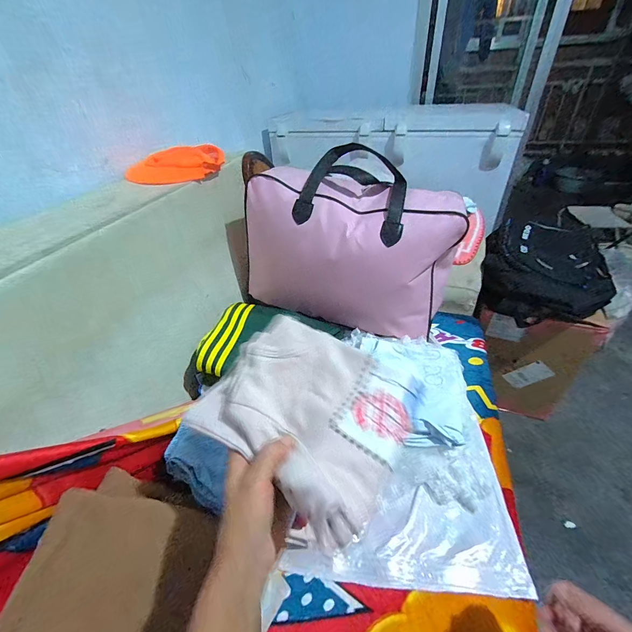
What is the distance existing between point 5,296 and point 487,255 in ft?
3.48

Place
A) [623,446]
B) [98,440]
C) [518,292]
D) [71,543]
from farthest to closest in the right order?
[623,446] → [518,292] → [98,440] → [71,543]

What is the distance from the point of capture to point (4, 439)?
380 mm

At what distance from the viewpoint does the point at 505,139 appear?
42.84 inches

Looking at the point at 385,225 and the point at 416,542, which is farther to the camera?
the point at 385,225

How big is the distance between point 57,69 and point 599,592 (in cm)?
167.9

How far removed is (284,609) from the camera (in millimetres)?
439

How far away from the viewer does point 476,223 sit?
0.99m

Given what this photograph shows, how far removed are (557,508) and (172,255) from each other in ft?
4.01

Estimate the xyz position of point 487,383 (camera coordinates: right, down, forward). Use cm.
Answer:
(43.4, 17.0, 78.7)

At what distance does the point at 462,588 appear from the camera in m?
0.45

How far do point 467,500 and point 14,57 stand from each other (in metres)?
1.11

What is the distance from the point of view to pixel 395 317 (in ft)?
2.27

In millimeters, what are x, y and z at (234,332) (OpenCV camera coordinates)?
(-171, 36, 653)

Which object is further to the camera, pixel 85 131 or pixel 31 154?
pixel 85 131

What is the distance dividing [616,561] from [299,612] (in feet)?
2.90

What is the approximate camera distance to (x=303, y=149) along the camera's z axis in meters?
1.37

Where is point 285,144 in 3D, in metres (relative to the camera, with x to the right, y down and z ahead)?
(-0.134, -0.754, 1.368)

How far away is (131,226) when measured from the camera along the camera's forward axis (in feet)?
1.81

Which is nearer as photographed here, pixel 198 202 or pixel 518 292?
pixel 198 202

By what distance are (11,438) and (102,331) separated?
169 mm

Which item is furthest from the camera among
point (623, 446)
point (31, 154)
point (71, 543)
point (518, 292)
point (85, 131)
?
point (623, 446)

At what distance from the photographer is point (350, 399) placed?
0.32m
